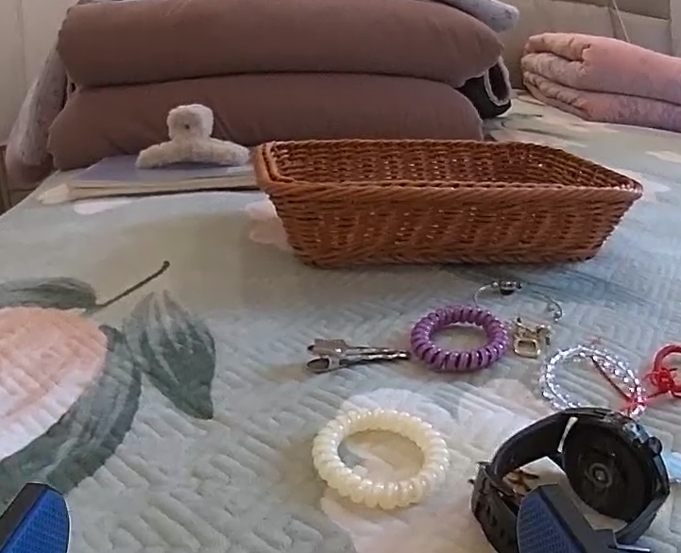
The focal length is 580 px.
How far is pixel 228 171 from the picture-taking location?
63.3 cm

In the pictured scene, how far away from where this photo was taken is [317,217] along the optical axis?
36.7 centimetres

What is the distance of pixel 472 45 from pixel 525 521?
2.657 feet

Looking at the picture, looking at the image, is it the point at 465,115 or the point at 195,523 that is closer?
the point at 195,523

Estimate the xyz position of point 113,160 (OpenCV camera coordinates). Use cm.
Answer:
(-28.7, -15.3, 69.9)

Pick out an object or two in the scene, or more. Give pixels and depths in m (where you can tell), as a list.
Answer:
- cream coil tie (380, 460)
- pink blanket (639, 82): 1.313 m
- black watch (578, 478): 0.206 m
- purple coil hair tie (457, 334)
- wicker basket (446, 200): 0.365 m

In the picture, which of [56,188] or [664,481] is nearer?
[664,481]

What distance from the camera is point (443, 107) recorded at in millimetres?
802

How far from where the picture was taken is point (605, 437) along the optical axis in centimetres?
19.2

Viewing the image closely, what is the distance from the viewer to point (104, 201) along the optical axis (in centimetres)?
58.4

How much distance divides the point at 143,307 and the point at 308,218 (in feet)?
0.390

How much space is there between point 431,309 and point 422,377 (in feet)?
0.245

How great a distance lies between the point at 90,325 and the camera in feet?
1.076

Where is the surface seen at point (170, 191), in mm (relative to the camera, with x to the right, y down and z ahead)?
(-180, -93, 601)

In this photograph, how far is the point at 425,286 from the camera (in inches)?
15.05

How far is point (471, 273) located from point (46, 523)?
1.147 feet

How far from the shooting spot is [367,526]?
0.194m

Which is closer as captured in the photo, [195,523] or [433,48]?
[195,523]
